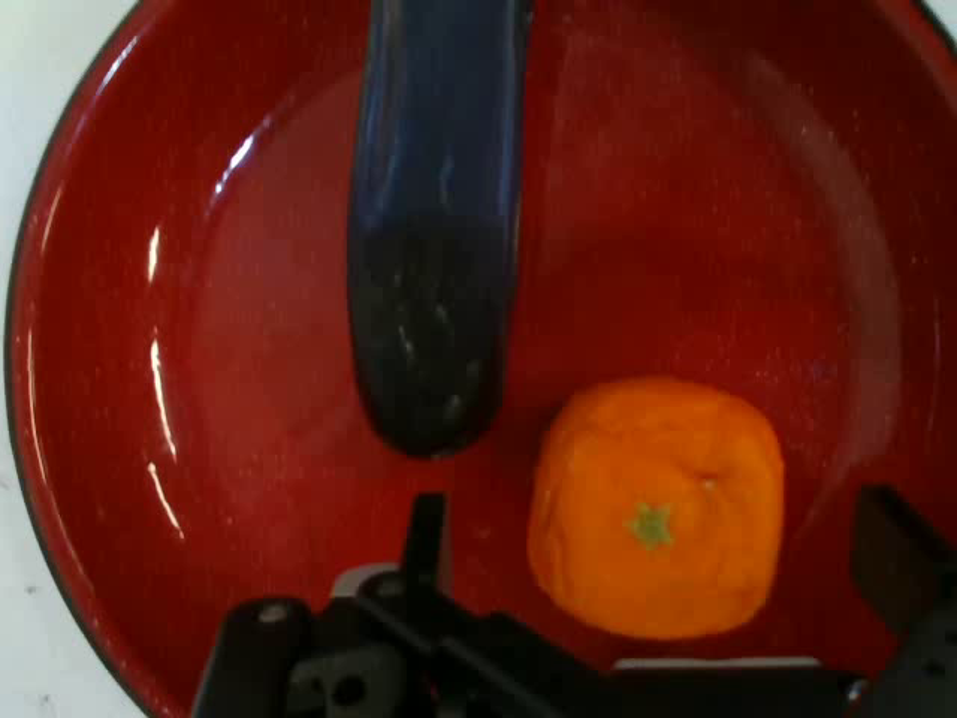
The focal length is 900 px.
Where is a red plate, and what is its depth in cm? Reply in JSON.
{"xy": [136, 376], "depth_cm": 25.1}
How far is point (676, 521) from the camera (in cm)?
19.0
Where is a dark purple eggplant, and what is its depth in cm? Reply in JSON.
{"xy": [434, 225], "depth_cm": 19.5}
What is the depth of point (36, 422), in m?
0.228
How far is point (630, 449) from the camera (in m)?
0.192
